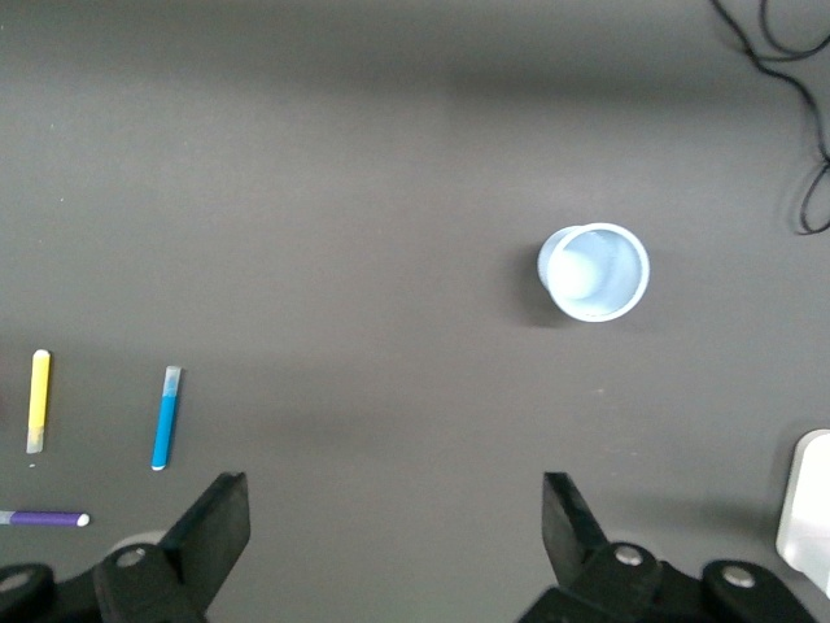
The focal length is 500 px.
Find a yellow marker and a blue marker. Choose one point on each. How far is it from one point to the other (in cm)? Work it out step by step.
Yellow marker: at (42, 357), depth ≈ 60.2 cm
Blue marker: at (171, 377), depth ≈ 59.9 cm
Difference across the image ≈ 16.1 cm
Depth difference = 60.2 - 59.9 = 0.3 cm
Total distance = √(difference across the image² + depth difference²) = √(16.1² + 0.3²) = 16.1 cm
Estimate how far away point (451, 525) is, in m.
0.60
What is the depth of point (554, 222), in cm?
54.8
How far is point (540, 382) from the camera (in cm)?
57.3
